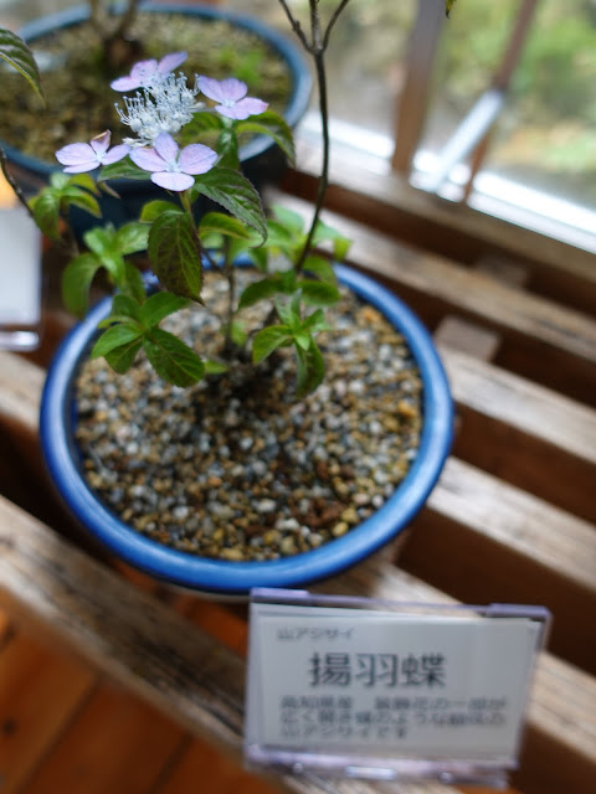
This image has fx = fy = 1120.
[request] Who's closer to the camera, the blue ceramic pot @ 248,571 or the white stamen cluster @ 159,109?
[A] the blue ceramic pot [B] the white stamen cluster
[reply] B
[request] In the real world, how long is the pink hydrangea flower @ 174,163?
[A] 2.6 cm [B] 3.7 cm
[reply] A
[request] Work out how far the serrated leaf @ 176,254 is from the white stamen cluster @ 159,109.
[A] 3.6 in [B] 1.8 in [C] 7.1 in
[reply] B
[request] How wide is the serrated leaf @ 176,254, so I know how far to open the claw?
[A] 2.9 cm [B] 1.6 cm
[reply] B
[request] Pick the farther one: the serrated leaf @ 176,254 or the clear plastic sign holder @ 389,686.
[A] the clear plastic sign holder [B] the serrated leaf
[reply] A
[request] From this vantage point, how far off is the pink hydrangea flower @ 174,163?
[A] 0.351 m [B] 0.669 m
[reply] A
